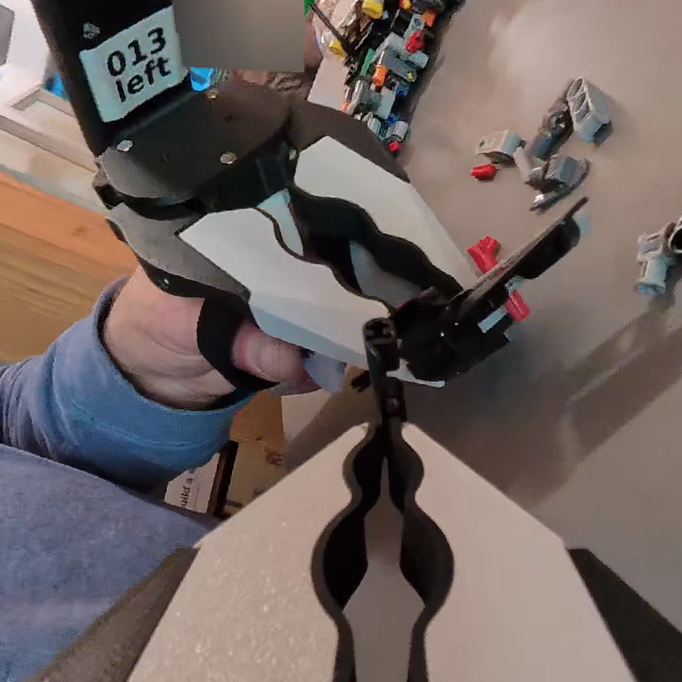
Distance of the spot at (658,154) from the lens, in cm? No need to be exact. Tell me briefly.

I'd say 18 cm.

Distance of the spot at (236,670) from the lens, in cm? No need to be exact. Tell me briefly.

I'd say 7 cm.

Distance of the spot at (199,185) from the lens, in cm? No need to be exact. Tell me briefly.

I'd say 24 cm.

Distance of the spot at (293,645) from the lens, in cm? No need to be exact. Tell me briefly.

I'd say 7 cm.

